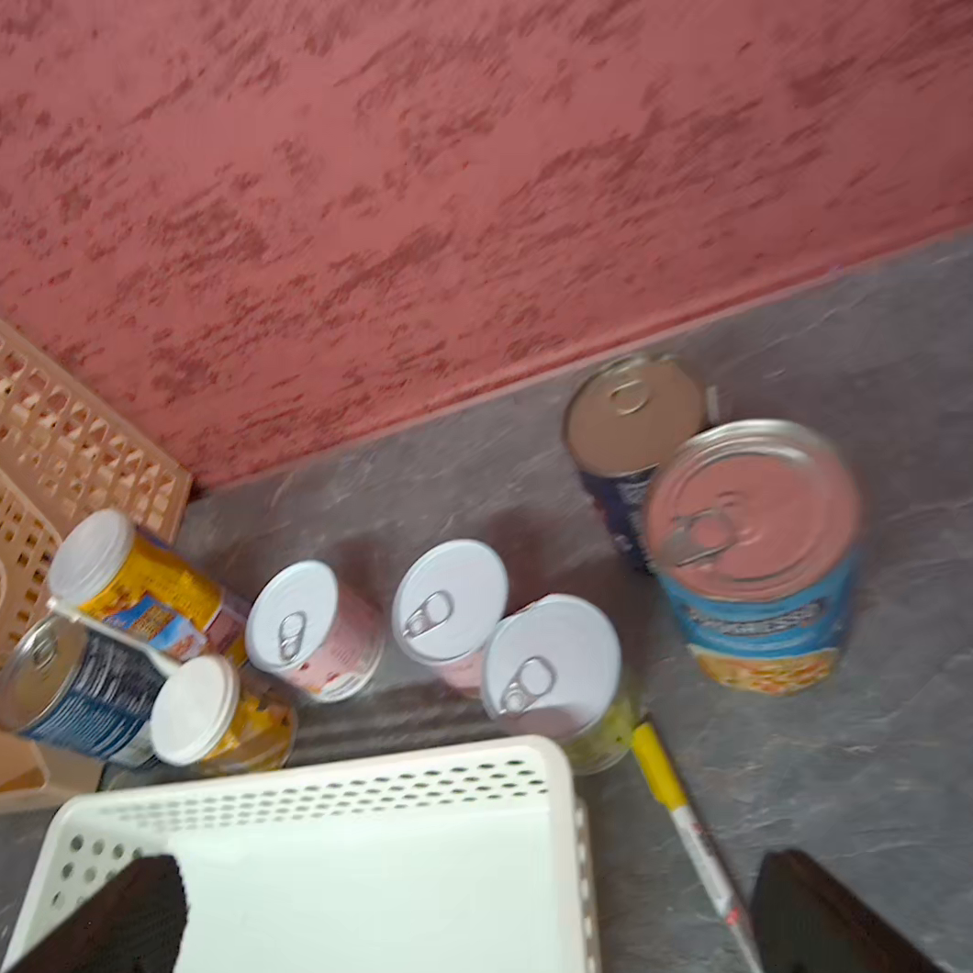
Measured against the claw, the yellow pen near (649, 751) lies right.
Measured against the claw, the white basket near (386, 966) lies left.
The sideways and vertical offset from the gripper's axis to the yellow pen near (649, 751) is 10.0 cm right and 15.3 cm down.
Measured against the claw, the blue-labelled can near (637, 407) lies right.
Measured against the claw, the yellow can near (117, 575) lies left.
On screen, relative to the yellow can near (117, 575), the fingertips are lower.
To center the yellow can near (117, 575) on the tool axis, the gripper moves 22.9 cm left and 11.5 cm down.
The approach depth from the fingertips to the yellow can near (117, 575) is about 29.2 cm.
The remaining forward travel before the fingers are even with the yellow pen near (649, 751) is 18.6 cm.
